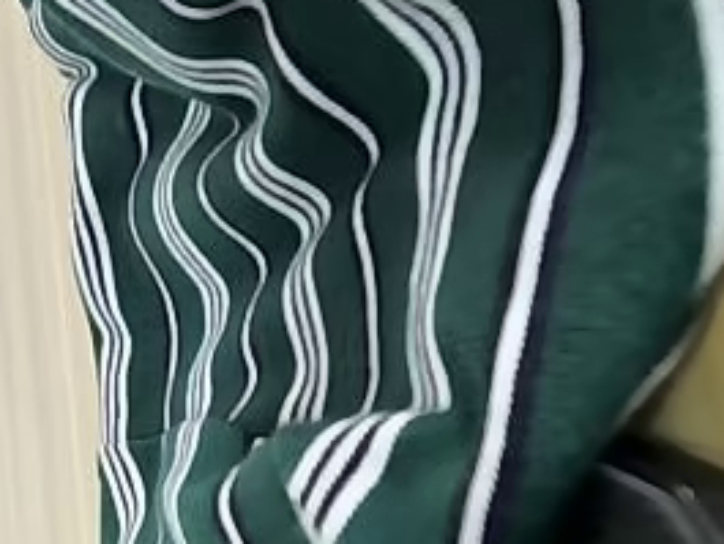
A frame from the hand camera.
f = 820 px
depth from camera for pixel 618,274
(in inches) Roughly is fine. -> 3
Less than 7 inches from the camera: is that where pixel 433,272 is? Write 1 for yes and 0 for no. -> 1
what's the real distance pixel 307,359 to the T-shirt at 438,179
(in inches) Roughly is fine. -> 2
What's the distance from my viewpoint to the T-shirt at 438,179, in inches? Roughly is fine. -> 3
Estimate the camera's range to pixel 621,140. (in inches) Roughly is fine. -> 3
How long would a straight line from pixel 433,272 to pixel 624,460 be, in inches? Roughly is fine. -> 1
Is the distance from the camera to pixel 498,359 smaller than the distance from the camera to pixel 307,359? Write 1 for yes and 0 for no. -> 1
